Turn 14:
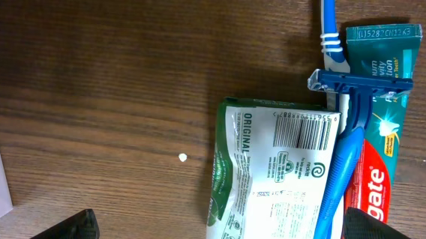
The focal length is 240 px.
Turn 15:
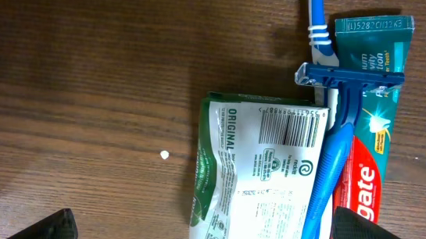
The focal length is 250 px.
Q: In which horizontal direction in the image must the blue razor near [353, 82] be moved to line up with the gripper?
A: left
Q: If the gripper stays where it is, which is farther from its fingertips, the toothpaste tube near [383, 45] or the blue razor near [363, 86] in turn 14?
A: the toothpaste tube
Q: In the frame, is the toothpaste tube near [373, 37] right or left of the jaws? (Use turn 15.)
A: right
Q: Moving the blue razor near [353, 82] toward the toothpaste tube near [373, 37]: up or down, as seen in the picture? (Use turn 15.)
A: up
